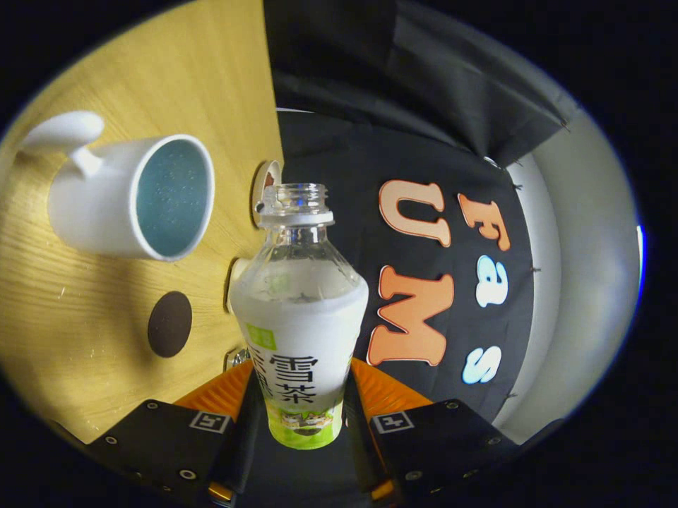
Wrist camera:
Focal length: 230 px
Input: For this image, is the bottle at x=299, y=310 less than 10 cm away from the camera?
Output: Yes
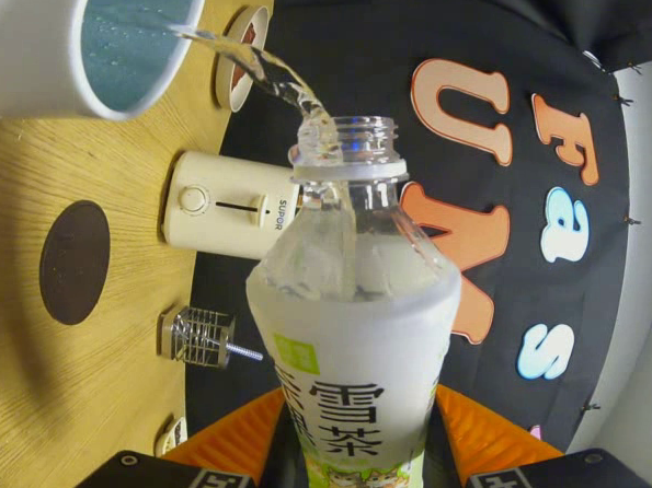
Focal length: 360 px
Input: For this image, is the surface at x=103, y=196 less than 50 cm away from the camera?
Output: Yes
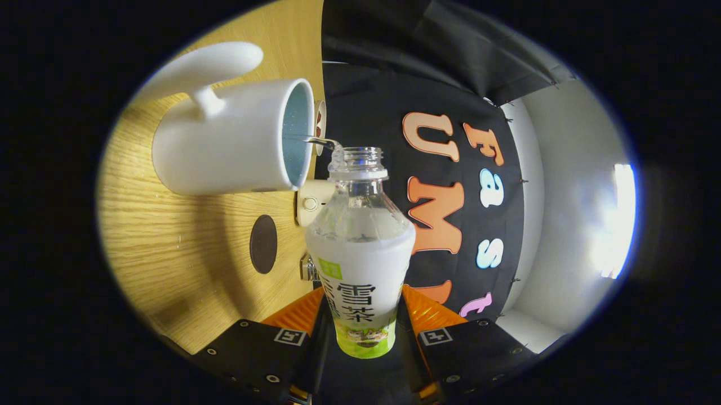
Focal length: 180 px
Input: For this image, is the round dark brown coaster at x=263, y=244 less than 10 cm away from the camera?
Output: No
